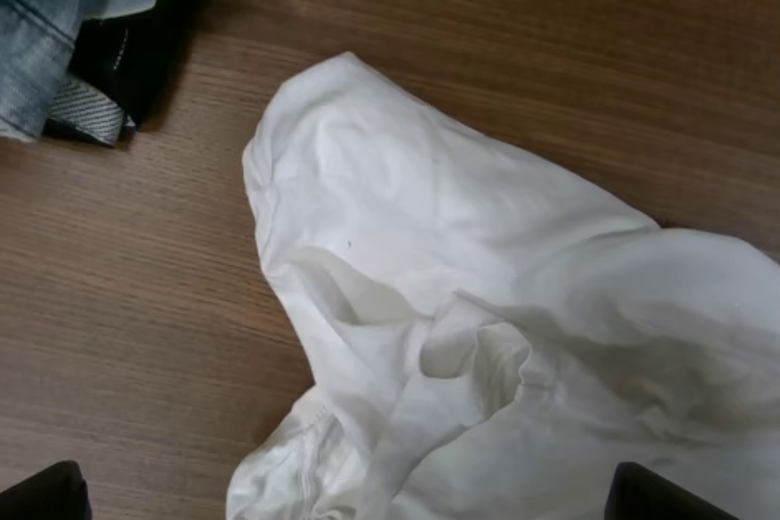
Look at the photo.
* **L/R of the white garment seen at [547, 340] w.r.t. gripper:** Right.
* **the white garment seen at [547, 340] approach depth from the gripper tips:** 141 millimeters.
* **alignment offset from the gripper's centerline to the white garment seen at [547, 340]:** Right by 89 millimeters, down by 52 millimeters.
